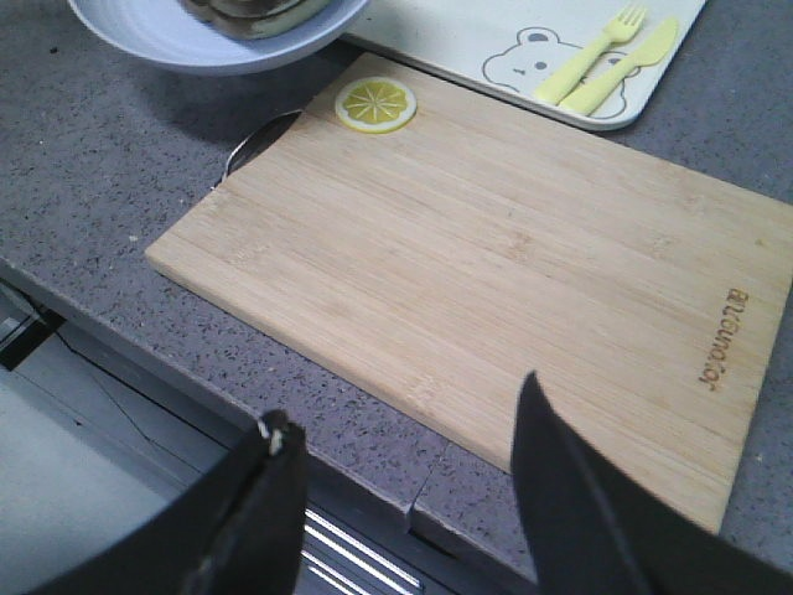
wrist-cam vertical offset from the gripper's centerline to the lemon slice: 1.5 in up
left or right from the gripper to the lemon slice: Left
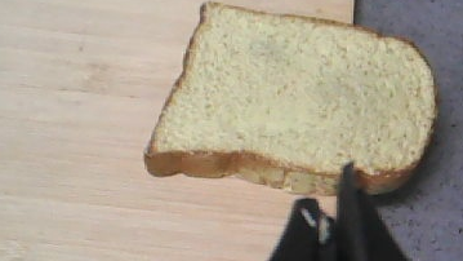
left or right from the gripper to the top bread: Left
